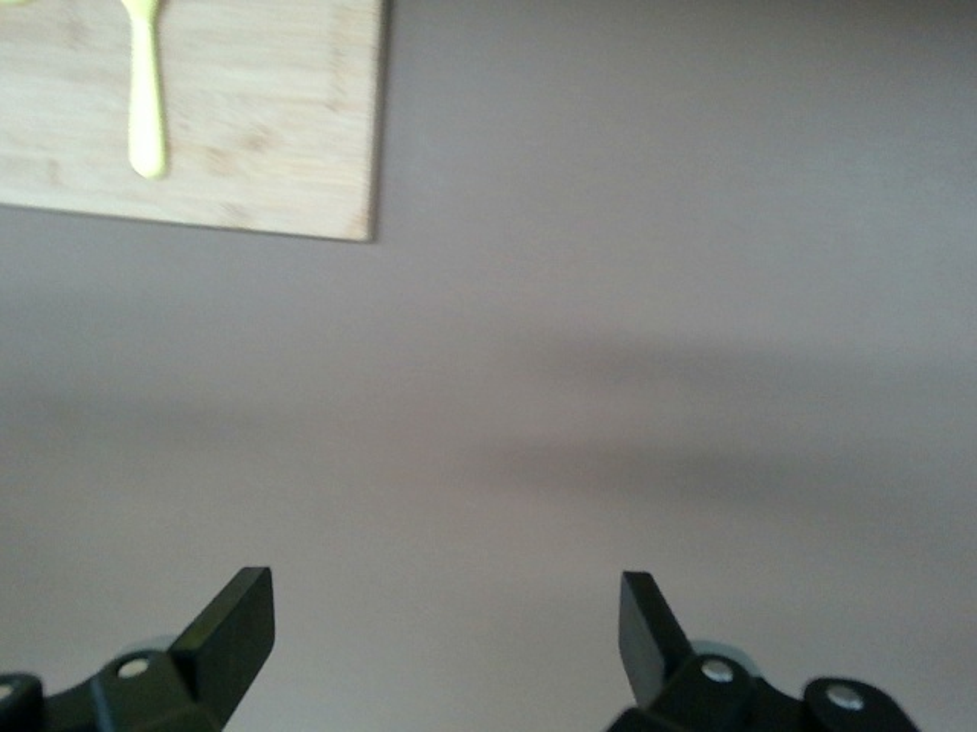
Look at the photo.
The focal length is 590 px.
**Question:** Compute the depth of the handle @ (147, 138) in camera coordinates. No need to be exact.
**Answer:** The depth is 43 cm.

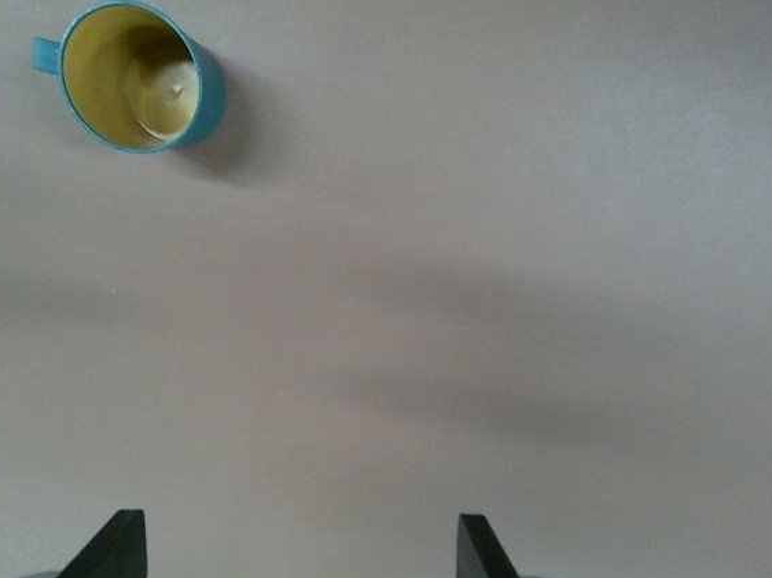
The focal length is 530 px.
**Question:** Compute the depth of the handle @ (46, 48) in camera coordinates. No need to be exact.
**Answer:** The depth is 31 cm.

